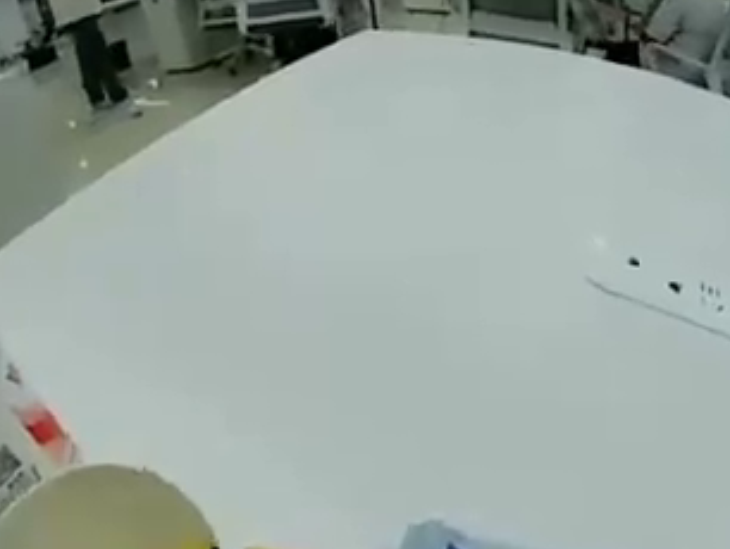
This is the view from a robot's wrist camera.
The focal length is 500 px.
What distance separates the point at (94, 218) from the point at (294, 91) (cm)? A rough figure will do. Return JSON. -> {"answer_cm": 32}
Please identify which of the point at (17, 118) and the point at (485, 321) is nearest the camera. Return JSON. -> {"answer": "point at (485, 321)"}
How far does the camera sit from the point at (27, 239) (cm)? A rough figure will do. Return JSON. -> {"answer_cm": 38}
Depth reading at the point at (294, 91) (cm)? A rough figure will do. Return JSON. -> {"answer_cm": 61}
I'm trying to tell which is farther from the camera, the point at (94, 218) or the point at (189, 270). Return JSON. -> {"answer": "point at (94, 218)"}
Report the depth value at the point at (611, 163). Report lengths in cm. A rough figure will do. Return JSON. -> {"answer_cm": 43}
